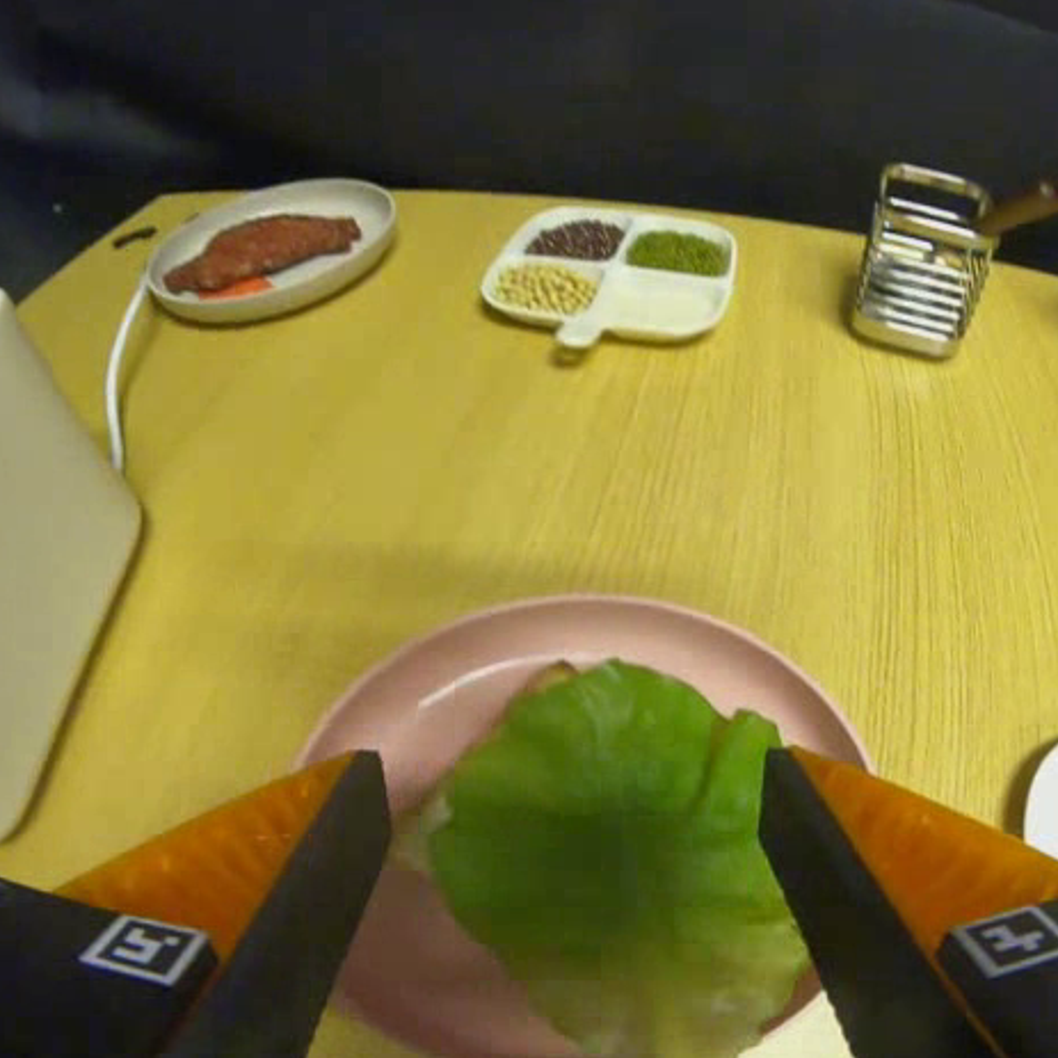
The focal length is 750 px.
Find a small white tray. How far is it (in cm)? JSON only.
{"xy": [650, 305], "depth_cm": 45.1}
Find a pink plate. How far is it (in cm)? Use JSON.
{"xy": [428, 983], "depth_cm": 18.2}
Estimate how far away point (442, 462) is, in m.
0.375
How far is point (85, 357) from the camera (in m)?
0.467
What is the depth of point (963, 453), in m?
0.376
